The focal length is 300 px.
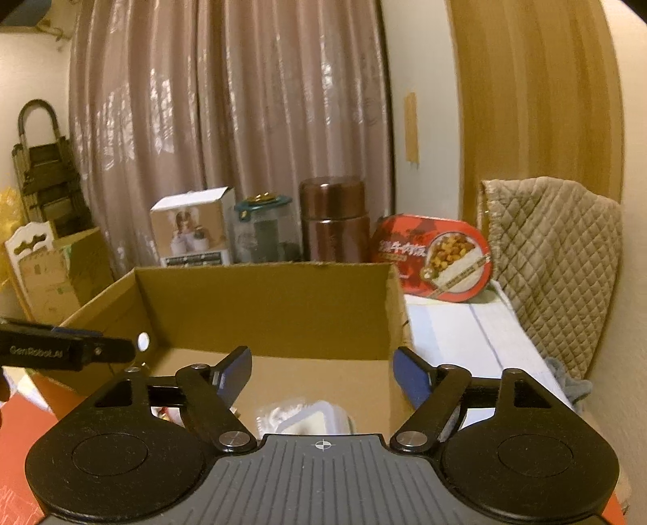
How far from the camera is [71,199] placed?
135.9 cm

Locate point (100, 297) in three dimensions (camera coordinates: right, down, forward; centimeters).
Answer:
(-26.2, 2.0, 28.6)

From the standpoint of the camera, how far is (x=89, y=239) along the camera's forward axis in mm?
930

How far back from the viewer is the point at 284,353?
371 millimetres

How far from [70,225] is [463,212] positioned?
197.8 centimetres

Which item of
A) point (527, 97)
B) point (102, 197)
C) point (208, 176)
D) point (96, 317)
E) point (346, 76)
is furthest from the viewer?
point (102, 197)

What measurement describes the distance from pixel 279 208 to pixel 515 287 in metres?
0.47

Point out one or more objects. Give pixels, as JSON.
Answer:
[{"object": "clear plastic packet", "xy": [279, 414]}, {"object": "white lidded container", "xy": [311, 420]}]

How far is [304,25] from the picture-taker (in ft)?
3.28

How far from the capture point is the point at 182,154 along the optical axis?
1312 mm

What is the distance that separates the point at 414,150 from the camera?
820mm

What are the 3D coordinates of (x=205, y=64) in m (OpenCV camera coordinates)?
(-0.534, -0.979, 1.046)

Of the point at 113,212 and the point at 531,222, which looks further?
the point at 113,212

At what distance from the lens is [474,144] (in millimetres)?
480

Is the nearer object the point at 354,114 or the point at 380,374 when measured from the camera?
the point at 380,374

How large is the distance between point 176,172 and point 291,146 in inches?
23.90

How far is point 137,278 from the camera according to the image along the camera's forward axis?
351mm

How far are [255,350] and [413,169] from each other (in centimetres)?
79.3
